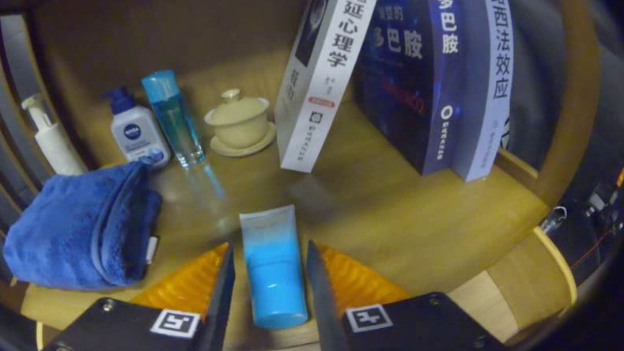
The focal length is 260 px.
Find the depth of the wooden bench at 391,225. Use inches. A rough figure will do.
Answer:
8
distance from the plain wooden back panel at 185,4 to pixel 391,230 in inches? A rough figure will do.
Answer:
15
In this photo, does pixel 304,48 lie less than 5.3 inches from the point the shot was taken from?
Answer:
No
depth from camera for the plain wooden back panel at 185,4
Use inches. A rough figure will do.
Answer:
10
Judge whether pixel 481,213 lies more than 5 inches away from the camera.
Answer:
Yes
